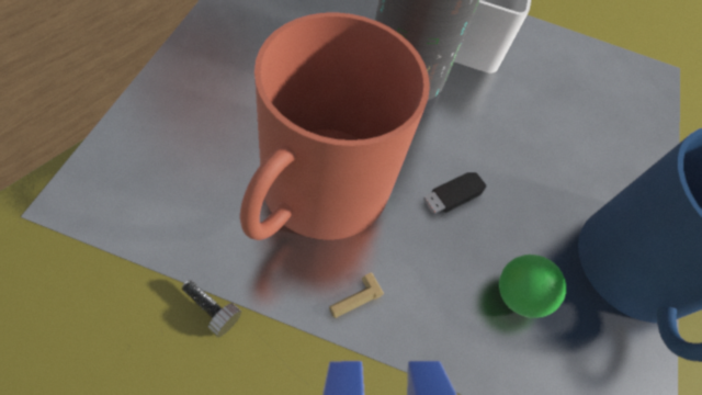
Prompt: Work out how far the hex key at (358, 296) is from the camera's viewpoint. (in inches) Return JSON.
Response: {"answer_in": 11.8}

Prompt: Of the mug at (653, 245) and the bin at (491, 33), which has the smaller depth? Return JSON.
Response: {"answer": "mug"}

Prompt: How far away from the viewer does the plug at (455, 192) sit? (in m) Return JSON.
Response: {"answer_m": 0.346}

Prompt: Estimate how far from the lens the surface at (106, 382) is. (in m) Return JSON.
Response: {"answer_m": 0.267}

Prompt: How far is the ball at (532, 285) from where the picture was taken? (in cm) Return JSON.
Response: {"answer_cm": 28.7}

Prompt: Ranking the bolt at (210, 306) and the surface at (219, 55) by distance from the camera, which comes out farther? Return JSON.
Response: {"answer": "surface at (219, 55)"}

